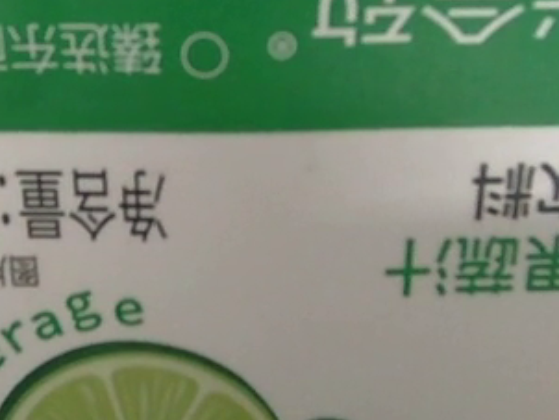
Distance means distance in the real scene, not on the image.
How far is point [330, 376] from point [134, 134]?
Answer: 2.2 centimetres
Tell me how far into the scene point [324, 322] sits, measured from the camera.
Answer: 5.1 centimetres
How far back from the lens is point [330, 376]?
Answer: 5.3 centimetres
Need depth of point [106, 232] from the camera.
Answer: 4.8 centimetres
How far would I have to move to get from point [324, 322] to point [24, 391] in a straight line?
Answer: 2.2 centimetres
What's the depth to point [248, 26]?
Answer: 4.4 centimetres
